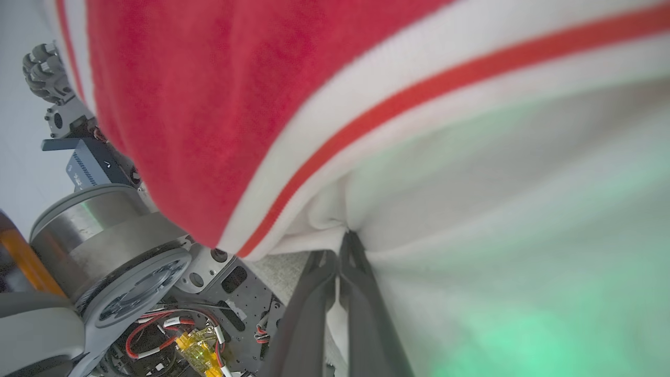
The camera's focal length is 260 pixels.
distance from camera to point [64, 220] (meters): 0.182
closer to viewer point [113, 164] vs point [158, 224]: point [158, 224]
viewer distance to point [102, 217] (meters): 0.193
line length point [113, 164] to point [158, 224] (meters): 0.136
